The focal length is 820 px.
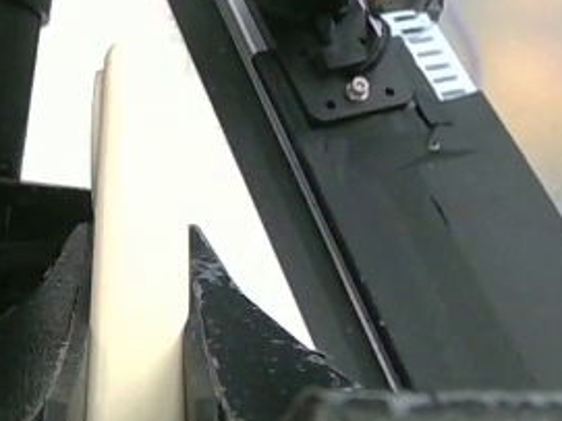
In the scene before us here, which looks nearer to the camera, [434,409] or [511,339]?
[434,409]

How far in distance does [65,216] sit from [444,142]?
0.370 metres

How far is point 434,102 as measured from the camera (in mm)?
509

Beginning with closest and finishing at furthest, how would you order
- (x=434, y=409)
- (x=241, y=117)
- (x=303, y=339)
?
(x=434, y=409) < (x=303, y=339) < (x=241, y=117)

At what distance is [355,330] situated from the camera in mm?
433

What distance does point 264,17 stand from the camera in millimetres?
502

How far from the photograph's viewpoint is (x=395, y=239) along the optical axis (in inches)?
18.02

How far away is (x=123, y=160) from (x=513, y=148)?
0.430 meters

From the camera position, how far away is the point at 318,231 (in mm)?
455

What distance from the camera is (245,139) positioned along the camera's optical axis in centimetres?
47.4

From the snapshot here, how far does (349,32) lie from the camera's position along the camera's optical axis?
1.667 feet

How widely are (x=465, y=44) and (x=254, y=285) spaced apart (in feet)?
0.756

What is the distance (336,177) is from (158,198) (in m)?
0.366

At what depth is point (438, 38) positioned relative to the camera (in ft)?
1.782

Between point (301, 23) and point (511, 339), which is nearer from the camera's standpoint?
point (511, 339)

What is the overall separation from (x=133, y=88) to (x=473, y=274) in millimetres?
370

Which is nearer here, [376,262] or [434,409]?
[434,409]

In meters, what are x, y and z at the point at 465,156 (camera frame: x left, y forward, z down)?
(-0.106, 0.495, -0.032)

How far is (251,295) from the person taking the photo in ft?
1.404

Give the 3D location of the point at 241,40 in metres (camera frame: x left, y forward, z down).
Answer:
(0.025, 0.504, -0.106)

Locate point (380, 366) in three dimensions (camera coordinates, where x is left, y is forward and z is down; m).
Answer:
(-0.048, 0.428, 0.077)

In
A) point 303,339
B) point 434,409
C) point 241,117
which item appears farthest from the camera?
point 241,117

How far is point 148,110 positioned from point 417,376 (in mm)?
337
